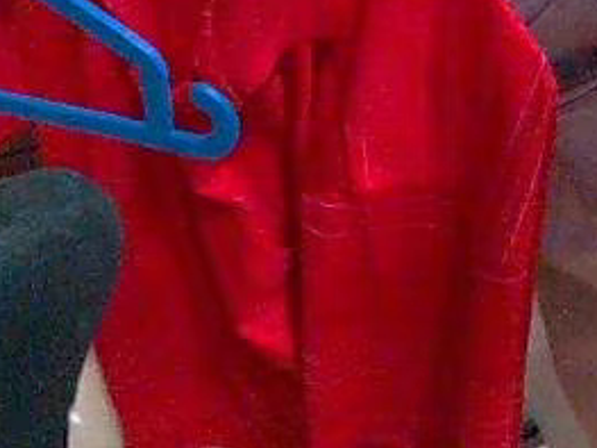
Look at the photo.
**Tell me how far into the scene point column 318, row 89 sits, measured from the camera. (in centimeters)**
About 39.9 cm from the camera.

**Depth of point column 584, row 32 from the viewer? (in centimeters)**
It's 39.4 cm away.

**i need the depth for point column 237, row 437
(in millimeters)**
It's about 664 mm away.

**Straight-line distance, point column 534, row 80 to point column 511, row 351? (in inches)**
My estimate is 4.9 in.

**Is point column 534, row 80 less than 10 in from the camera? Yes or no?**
no

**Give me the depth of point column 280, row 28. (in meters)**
0.372 m.

